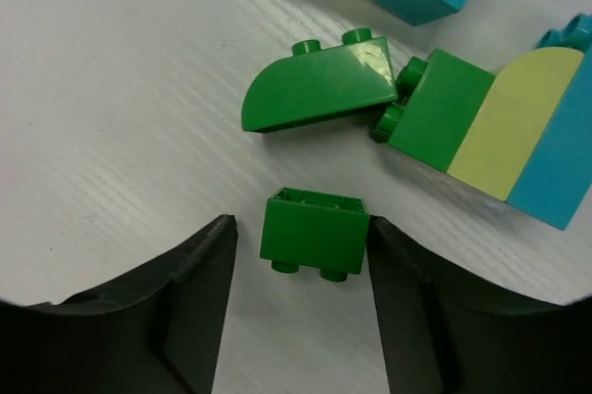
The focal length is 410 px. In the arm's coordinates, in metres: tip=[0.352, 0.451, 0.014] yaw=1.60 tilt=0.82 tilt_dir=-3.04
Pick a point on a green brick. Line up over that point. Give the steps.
Green brick: pixel (315, 230)
Going straight down, the gripper lands at: (299, 224)
Offset right in the image ≈ 0.007 m
Offset up in the image ≈ 0.003 m
Image right, in the arm's axes = (cos(yaw), sin(yaw)) = (cos(1.60), sin(1.60)) = (-0.029, 1.000)
Image up, in the arm's axes = (-sin(yaw), cos(yaw)) = (-1.000, -0.029)
Move = offset right × image right + offset up × image up = 0.007 × (-0.029, 1.000) + 0.003 × (-1.000, -0.029) = (-0.003, 0.007) m
Target = tip + move = (0.352, 0.451) + (-0.003, 0.007) = (0.349, 0.458) m
Length of the move = √((-0.003)² + 0.007²) = 0.008 m
Lined up to begin with (within 0.02 m)? 0.008 < 0.02, so yes
